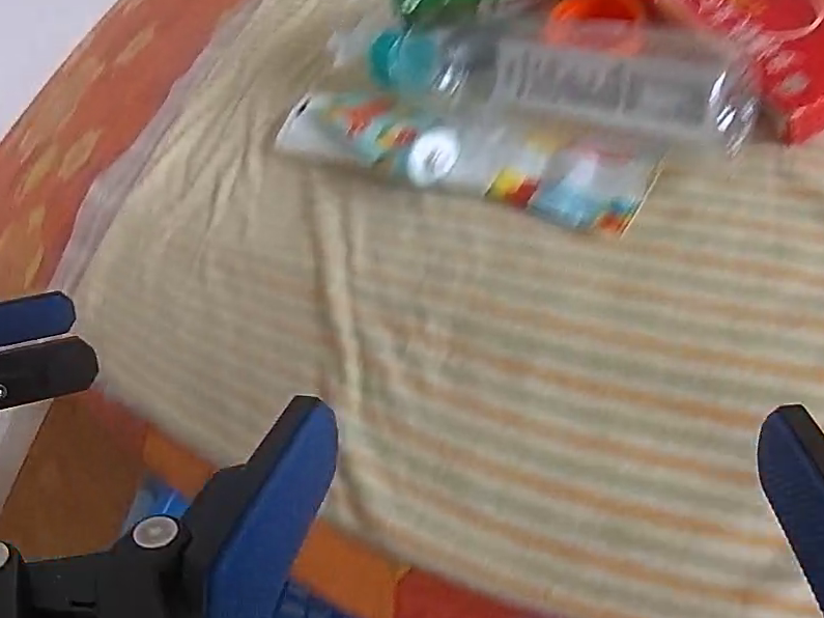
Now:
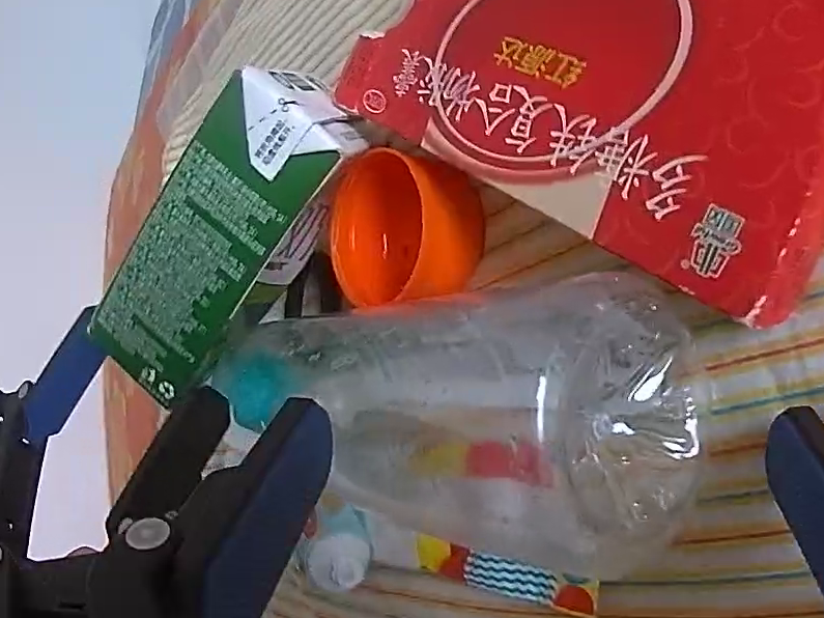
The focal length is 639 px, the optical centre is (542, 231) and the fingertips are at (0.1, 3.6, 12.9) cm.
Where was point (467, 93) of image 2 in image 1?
out of view
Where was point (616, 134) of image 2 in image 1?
[767, 36]
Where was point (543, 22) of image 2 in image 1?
out of view
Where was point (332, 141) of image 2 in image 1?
out of view
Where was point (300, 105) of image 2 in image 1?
out of view
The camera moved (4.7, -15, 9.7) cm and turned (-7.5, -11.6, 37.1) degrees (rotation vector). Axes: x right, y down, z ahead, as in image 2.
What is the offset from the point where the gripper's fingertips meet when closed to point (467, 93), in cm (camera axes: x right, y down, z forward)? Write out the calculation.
Same point in image 1: out of view, so can't triangulate
Depth by eye ≈ 15.2 cm
Right of the camera = (x - centre x) * depth / focal length = (467 - 542) * 15.2 / 639 = -1.8 cm
Down from the camera = (y - centre y) * depth / focal length = (93 - 231) * 15.2 / 639 = -3.3 cm
Offset = (right, down, depth) - fingertips = (-1.8, -3.3, 15.2) - (0.1, 3.6, 12.9) = (-1.9, -6.9, 2.3) cm
Between the fingers? no
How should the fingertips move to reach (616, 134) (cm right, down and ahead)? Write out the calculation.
Same point in image 1: (767, 36)
Lens distortion: too large to triangulate
Depth by eye ≈ 12.3 cm
Right of the camera = (x - centre x) * depth / focal length = (616 - 542) * 12.3 / 639 = 1.4 cm
Down from the camera = (y - centre y) * depth / focal length = (134 - 231) * 12.3 / 639 = -1.9 cm
Offset = (right, down, depth) - fingertips = (1.4, -1.9, 12.3) - (0.1, 3.6, 12.9) = (1.3, -5.5, -0.6) cm
Between the fingers? no
